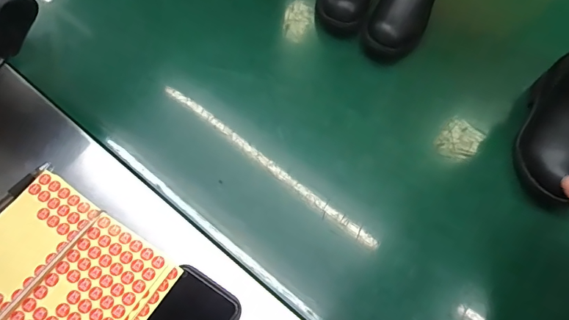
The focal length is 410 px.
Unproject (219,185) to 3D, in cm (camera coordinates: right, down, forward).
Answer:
(-8.1, 3.1, 48.6)

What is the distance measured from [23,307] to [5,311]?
16mm

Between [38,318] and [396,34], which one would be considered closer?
[38,318]

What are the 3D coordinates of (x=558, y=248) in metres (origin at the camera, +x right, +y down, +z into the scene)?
(0.303, 0.101, 0.484)

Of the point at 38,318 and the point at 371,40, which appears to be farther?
the point at 371,40

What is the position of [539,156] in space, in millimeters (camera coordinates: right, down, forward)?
(292, -2, 508)

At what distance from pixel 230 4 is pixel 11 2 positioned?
1.275 ft

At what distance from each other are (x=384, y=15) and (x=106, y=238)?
0.46 meters

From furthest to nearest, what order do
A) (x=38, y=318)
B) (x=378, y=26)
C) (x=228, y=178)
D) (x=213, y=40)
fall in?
(x=213, y=40) → (x=378, y=26) → (x=228, y=178) → (x=38, y=318)

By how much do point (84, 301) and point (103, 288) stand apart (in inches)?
0.78

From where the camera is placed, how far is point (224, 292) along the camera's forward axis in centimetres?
39.3

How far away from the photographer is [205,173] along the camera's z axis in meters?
0.50

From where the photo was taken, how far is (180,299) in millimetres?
379

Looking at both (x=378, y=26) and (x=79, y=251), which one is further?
(x=378, y=26)

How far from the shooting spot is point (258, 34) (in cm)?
77.3

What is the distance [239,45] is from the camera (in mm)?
774

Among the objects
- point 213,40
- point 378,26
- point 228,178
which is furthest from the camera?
point 213,40

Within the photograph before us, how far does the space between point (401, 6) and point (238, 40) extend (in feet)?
1.00

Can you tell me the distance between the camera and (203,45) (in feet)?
2.47

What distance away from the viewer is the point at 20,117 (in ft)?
2.01

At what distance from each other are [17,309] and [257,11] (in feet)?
1.96

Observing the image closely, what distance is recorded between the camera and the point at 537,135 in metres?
0.52

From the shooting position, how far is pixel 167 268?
0.38 m
